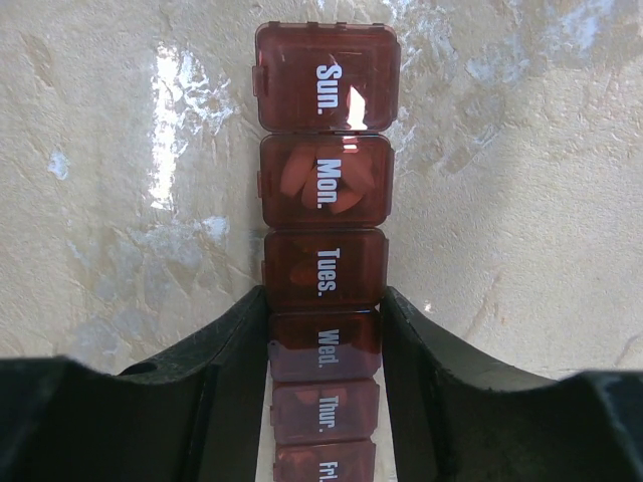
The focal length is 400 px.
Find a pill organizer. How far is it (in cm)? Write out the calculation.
Pixel: (319, 181)
Edge pixels: (258, 181), (392, 181)
Apparent size = 392 - 258 = 134 px
True size: about 4.0 cm
Depth = focal length * true size / apparent size = 400 * 4.0 / 134 = 11.9 cm
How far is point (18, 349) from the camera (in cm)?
14.9
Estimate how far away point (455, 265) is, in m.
0.157
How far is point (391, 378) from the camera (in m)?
0.119
